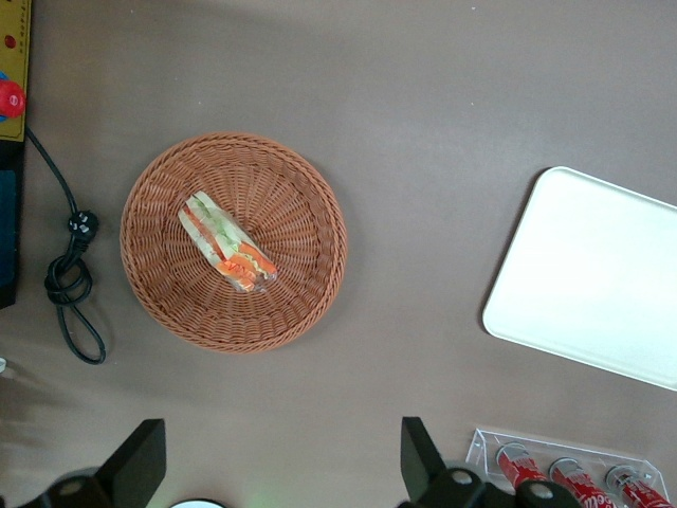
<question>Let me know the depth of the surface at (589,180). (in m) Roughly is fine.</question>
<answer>0.59</answer>
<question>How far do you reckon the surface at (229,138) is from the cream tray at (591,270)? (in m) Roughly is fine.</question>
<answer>0.55</answer>
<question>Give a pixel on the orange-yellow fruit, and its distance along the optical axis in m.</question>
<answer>No orange-yellow fruit visible</answer>
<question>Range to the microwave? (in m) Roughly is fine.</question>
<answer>No microwave in this image</answer>
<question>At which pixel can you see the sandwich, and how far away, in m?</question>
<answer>(225,241), 0.49m</answer>
